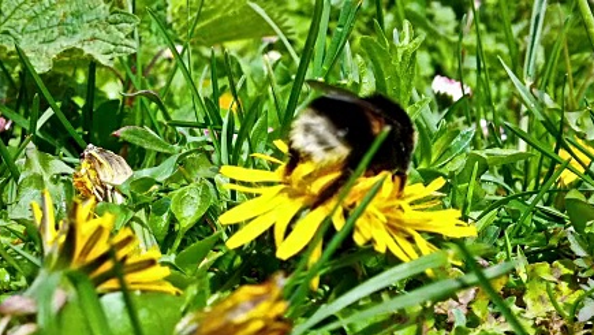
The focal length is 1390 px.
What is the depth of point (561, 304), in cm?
22.9
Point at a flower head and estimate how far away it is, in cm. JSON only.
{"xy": [309, 208], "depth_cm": 20.8}
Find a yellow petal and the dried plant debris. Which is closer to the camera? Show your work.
Yellow petal: at (251, 208), depth ≈ 21.2 cm
Dried plant debris: at (101, 175), depth ≈ 23.8 cm
Comparison: 21.2 < 23.8
Closer to the camera: yellow petal
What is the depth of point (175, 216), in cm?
23.2
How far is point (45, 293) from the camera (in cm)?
18.3
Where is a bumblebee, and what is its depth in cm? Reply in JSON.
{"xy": [351, 134], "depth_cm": 20.4}
